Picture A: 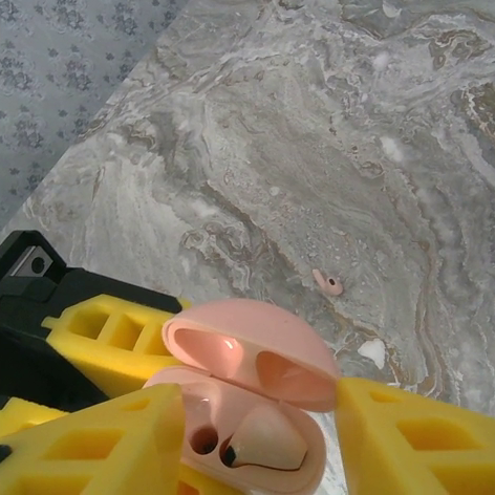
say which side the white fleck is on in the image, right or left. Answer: right
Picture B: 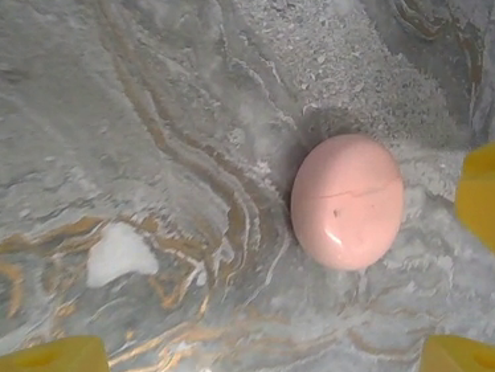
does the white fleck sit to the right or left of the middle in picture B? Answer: left
